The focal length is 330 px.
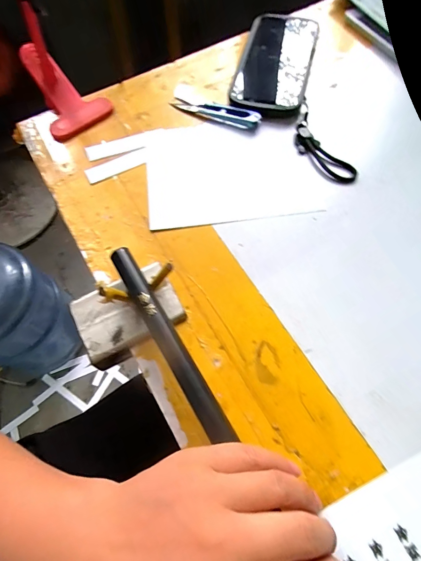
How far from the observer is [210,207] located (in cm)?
34.4

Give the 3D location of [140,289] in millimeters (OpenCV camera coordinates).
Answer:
(-52, 6, 242)

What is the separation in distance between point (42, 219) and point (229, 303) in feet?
3.580

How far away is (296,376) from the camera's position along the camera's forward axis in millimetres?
247

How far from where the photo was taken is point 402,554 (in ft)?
0.661

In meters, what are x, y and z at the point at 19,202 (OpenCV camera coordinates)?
(-0.670, -0.273, 1.146)

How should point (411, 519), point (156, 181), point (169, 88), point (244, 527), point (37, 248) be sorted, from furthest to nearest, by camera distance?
point (37, 248), point (169, 88), point (156, 181), point (411, 519), point (244, 527)

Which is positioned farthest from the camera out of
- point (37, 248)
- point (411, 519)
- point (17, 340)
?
point (37, 248)

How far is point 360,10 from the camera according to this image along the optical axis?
0.412m

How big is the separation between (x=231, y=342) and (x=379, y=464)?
129 mm

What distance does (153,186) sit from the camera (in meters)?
0.329

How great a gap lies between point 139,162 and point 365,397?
0.296 m

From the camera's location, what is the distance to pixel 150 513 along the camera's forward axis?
0.538 ft

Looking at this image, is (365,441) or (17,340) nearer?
(365,441)

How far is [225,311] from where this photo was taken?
267 millimetres

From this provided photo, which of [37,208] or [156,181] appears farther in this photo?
[37,208]

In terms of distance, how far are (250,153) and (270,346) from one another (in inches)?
8.17

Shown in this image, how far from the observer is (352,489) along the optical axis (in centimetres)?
21.6

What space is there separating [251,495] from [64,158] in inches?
13.58

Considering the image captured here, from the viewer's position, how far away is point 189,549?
0.148 m

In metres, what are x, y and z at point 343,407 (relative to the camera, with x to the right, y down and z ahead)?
(0.096, 0.092, 0.237)

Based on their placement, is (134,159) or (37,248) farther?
(37,248)

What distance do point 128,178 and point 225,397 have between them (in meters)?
0.227
